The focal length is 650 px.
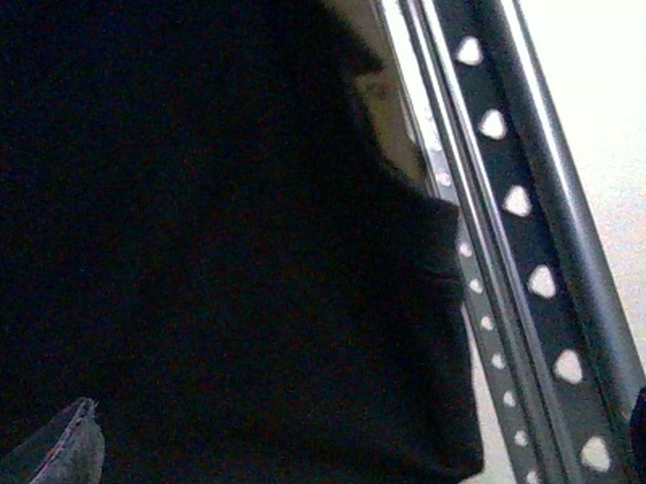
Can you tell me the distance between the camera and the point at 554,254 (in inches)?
15.60

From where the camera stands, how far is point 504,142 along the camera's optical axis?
405mm

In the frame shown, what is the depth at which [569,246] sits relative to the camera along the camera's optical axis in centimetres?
38.0

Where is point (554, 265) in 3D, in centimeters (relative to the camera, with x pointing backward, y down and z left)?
(-39.6, 1.5, -14.1)

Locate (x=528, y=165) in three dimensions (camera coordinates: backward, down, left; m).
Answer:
(-0.400, -0.047, -0.126)

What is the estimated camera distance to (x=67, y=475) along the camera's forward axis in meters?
0.08

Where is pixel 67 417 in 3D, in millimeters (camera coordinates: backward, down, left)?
(-90, 25, 37)

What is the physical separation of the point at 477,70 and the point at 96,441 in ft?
1.20

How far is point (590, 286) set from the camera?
0.37 m

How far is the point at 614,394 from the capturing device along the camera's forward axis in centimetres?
36.9

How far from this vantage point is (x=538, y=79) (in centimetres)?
38.9

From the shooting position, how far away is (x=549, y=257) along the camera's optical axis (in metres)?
0.40

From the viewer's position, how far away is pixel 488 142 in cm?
40.7
